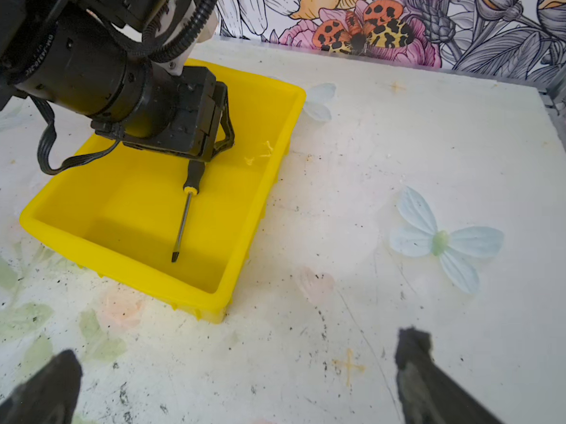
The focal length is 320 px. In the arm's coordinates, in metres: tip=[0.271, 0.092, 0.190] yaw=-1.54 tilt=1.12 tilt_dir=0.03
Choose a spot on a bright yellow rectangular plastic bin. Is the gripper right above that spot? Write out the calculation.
Bright yellow rectangular plastic bin: pixel (104, 213)
Going straight down, the gripper lands at: (236, 412)
Offset right in the image ≈ -0.137 m
Offset up in the image ≈ 0.162 m
Image right, in the arm's axes = (cos(yaw), sin(yaw)) = (cos(-1.54), sin(-1.54)) = (0.031, -1.000)
Image up, in the arm's axes = (-sin(yaw), cos(yaw)) = (1.000, 0.031)
Move = offset right × image right + offset up × image up = -0.137 × (0.031, -1.000) + 0.162 × (1.000, 0.031) = (0.158, 0.142) m
Target = tip + move = (0.271, 0.092) + (0.158, 0.142) = (0.429, 0.234) m
Length of the move = √(0.158² + 0.142²) = 0.212 m
Lined up (within 0.02 m)? 0.212 ≥ 0.02, so no
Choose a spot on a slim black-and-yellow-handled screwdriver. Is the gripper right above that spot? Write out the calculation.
Slim black-and-yellow-handled screwdriver: pixel (194, 184)
Going straight down, the gripper lands at: (236, 412)
Offset right in the image ≈ -0.044 m
Offset up in the image ≈ 0.187 m
Image right, in the arm's axes = (cos(yaw), sin(yaw)) = (cos(-1.54), sin(-1.54)) = (0.031, -1.000)
Image up, in the arm's axes = (-sin(yaw), cos(yaw)) = (1.000, 0.031)
Move = offset right × image right + offset up × image up = -0.044 × (0.031, -1.000) + 0.187 × (1.000, 0.031) = (0.186, 0.050) m
Target = tip + move = (0.271, 0.092) + (0.186, 0.050) = (0.457, 0.142) m
Length of the move = √(0.186² + 0.050²) = 0.193 m
Lined up (within 0.02 m)? 0.193 ≥ 0.02, so no
